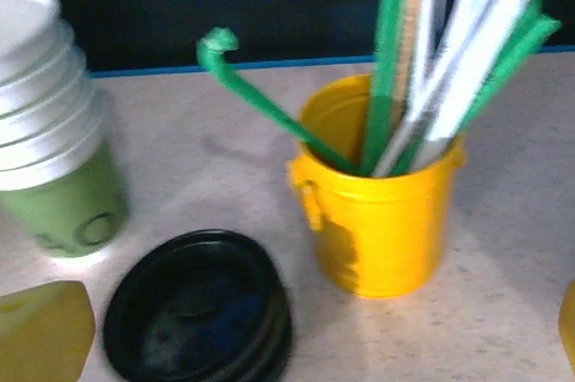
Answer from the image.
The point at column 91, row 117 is 112 millimeters above the countertop.
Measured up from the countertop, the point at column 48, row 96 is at 141 millimeters.
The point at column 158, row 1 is 70 millimeters above the countertop.
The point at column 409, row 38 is 144 millimeters above the countertop.
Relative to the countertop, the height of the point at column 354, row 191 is 105 millimeters.
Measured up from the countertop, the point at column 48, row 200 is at 75 millimeters.
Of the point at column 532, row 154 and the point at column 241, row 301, the point at column 532, row 154 is lower.
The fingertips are 203 millimeters off the countertop.
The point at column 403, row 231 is 69 millimeters above the countertop.
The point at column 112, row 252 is 0 millimeters above the countertop.
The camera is 289 millimeters above the countertop.
